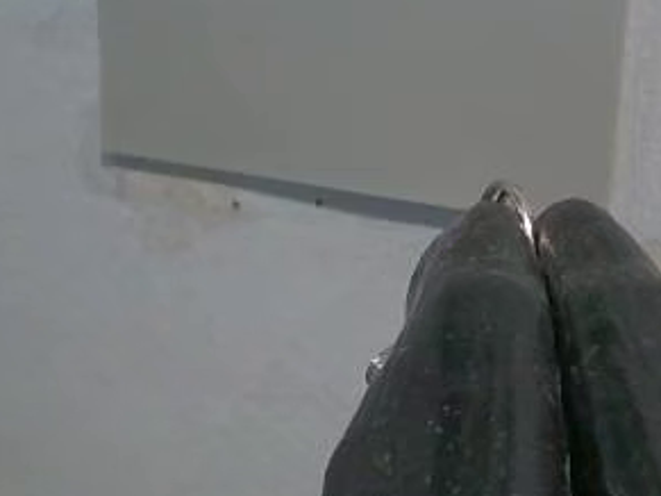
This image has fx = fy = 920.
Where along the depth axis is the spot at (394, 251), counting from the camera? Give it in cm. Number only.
46.9
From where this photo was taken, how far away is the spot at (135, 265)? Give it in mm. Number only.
565
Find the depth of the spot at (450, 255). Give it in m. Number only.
0.083
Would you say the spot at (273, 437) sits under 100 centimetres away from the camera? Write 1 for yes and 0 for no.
1
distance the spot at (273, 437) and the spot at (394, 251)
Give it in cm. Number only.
14.5
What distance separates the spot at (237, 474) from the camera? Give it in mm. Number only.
564
